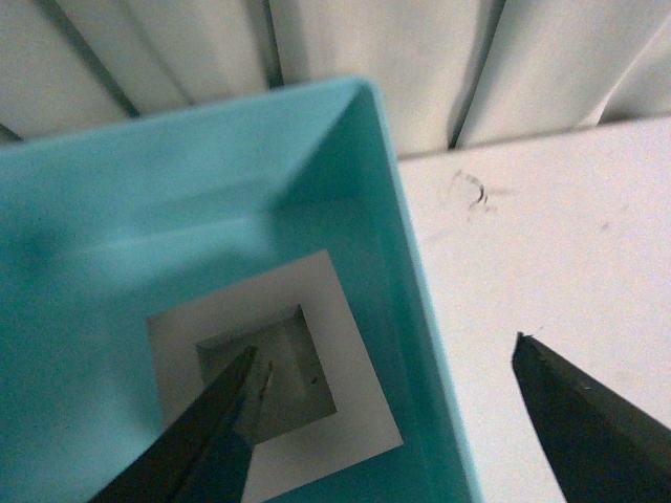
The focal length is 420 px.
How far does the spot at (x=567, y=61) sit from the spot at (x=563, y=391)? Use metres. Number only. 0.220
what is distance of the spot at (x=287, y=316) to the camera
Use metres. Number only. 0.198
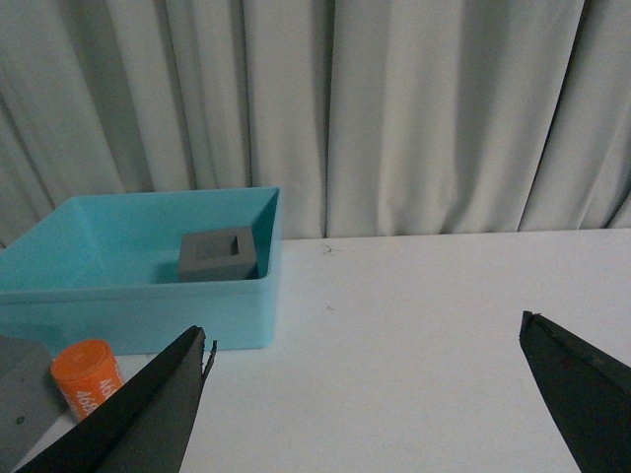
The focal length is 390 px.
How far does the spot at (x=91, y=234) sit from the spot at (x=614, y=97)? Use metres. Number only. 0.776
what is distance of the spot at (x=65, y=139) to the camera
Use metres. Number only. 0.550
